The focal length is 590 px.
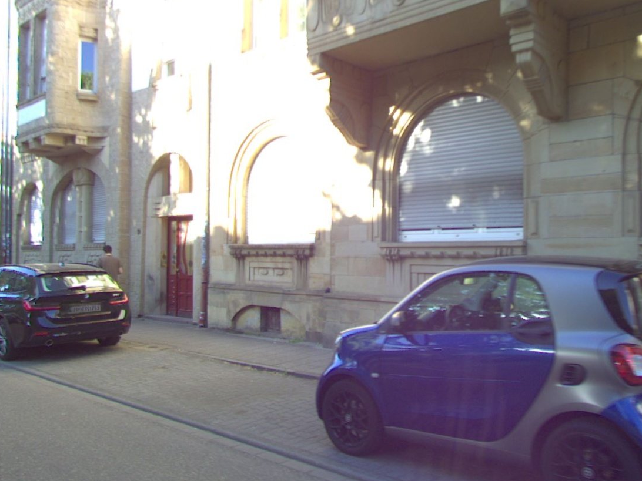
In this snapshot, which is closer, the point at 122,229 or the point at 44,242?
the point at 122,229

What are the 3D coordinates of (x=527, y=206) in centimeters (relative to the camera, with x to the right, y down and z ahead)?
(263, -42, 733)

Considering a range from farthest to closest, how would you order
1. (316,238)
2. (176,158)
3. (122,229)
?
(122,229) > (176,158) > (316,238)

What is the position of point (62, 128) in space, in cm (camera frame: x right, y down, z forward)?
(-624, -262, 1458)

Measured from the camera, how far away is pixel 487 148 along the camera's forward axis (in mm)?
7784

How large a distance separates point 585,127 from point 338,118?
11.1 ft

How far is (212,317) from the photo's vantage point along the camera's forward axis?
1199 cm

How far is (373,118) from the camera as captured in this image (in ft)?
29.1

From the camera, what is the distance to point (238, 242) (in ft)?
38.6

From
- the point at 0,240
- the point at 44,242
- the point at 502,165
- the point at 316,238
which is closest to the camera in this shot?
the point at 502,165

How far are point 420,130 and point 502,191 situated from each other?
1607 mm

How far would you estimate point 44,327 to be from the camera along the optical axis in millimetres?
8926

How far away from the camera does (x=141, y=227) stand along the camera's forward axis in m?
14.2

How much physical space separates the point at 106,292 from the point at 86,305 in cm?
36

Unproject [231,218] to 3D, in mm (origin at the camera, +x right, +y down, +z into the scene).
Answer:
(-1751, -427, 11789)

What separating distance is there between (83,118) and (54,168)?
2.95m

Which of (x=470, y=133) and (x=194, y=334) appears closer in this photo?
(x=470, y=133)

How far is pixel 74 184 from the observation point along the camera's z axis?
54.4 feet

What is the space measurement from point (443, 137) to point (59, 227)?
42.2ft

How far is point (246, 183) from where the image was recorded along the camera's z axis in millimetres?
11805

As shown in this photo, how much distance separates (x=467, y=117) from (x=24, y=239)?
1660cm

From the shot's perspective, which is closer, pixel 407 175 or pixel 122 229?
pixel 407 175

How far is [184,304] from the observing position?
44.7ft
